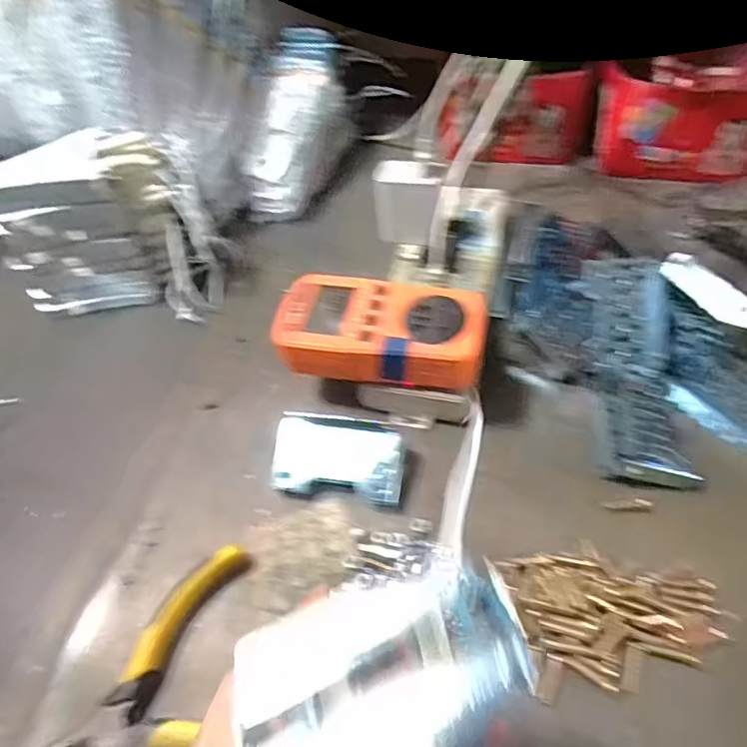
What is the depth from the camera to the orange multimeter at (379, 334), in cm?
35.9
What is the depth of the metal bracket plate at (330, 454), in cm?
36.1
